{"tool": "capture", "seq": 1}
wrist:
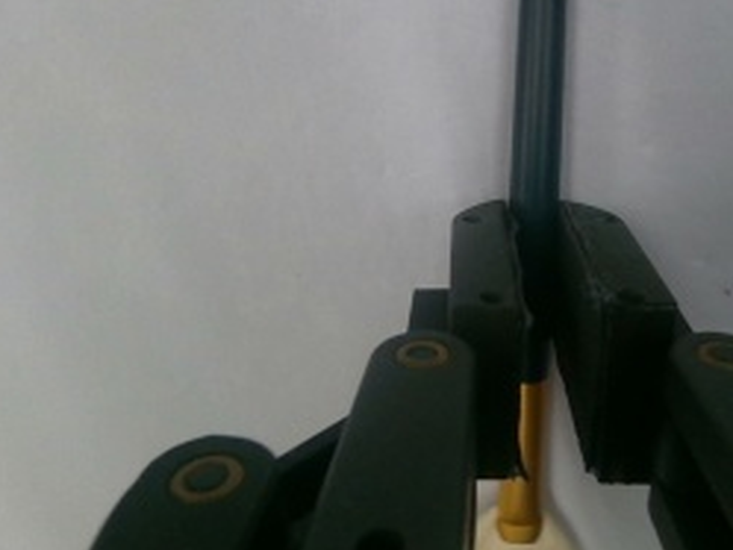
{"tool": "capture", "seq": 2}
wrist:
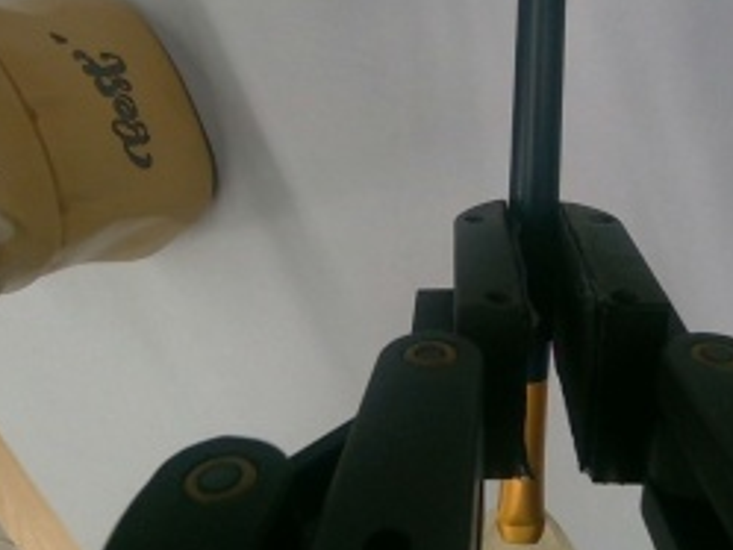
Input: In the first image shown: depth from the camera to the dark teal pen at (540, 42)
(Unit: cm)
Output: 9.2
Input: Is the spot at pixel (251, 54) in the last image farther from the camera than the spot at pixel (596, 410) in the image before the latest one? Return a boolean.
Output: true
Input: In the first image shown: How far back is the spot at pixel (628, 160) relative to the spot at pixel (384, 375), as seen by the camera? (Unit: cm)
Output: 2.8
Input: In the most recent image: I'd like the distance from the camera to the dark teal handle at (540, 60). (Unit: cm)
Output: 8.8
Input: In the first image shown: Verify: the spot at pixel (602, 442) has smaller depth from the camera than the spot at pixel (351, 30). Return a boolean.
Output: true
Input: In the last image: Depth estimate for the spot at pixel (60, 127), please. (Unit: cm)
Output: 17.1
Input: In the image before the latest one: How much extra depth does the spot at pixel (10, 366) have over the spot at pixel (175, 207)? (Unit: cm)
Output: 2.8
